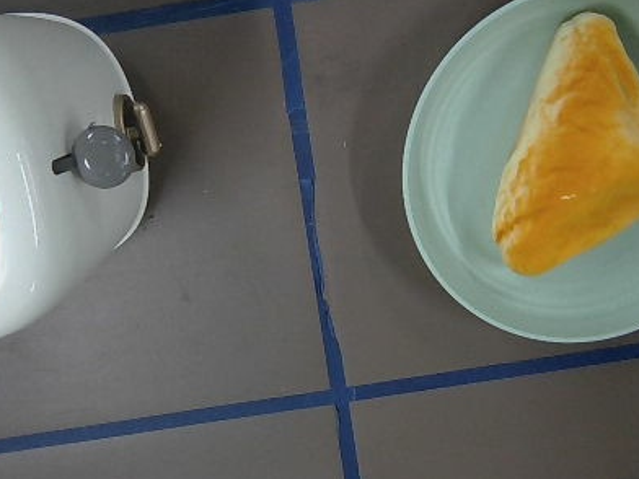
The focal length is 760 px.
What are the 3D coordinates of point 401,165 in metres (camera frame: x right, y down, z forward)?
(0.047, -0.043, 0.434)

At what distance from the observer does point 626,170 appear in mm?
385

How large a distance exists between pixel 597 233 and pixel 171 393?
0.875ft

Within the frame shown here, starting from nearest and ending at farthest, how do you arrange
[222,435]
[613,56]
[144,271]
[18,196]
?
[18,196]
[613,56]
[144,271]
[222,435]

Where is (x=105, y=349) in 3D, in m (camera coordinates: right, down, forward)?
(-0.130, 0.067, 0.461)

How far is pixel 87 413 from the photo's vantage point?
472mm

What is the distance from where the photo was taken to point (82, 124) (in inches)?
12.47

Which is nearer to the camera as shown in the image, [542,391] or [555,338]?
[555,338]

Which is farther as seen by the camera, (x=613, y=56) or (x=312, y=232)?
(x=312, y=232)

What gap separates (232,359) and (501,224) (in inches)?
7.08

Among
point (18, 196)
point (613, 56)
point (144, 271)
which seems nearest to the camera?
point (18, 196)

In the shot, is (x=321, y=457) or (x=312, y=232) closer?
(x=312, y=232)

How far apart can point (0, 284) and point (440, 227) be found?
24.2cm

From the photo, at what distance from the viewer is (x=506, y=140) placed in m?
0.425

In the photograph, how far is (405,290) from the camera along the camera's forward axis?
1.489ft

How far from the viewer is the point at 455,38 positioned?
0.416 metres

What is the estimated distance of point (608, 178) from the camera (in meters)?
0.386

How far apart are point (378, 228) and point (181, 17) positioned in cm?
16.2

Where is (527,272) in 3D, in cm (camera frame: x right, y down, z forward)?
(11.5, 1.8, 41.8)

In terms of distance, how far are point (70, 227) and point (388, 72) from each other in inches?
8.04

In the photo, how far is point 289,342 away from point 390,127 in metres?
0.143

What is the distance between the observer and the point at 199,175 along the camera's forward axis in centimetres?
43.3

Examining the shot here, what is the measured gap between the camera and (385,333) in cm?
46.0
